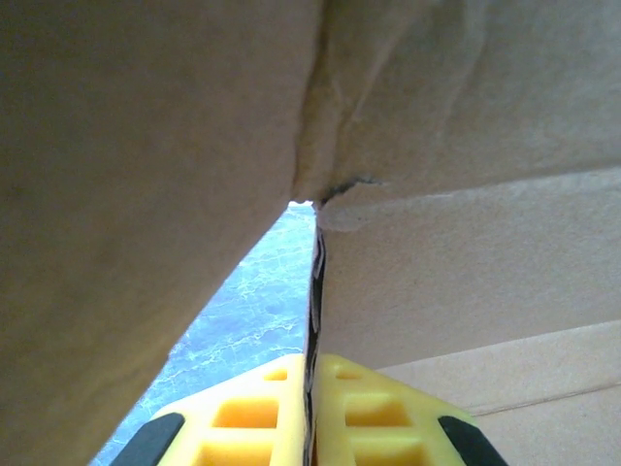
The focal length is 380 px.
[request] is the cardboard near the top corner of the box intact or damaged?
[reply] creased and a bit torn
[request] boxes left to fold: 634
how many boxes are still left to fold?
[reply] 634 boxes
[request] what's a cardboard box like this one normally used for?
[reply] It's used for packing, storing or shipping things.
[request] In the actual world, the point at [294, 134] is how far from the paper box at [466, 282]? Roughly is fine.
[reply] The actual distance between the point at [294, 134] and the paper box at [466, 282] is close to 6 centimetres.
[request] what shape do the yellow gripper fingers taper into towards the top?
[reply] a wedge or triangle shape
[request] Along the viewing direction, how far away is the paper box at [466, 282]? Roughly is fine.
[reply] The paper box at [466, 282] is at a depth of 9 centimetres.
